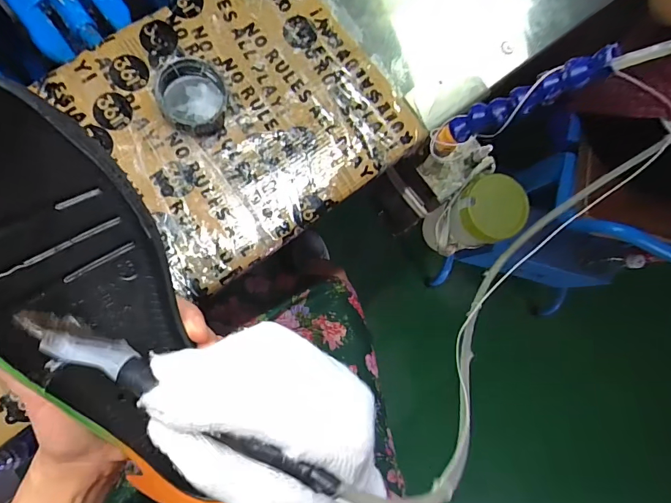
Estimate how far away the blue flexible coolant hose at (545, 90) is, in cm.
34.2
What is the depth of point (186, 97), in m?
0.355
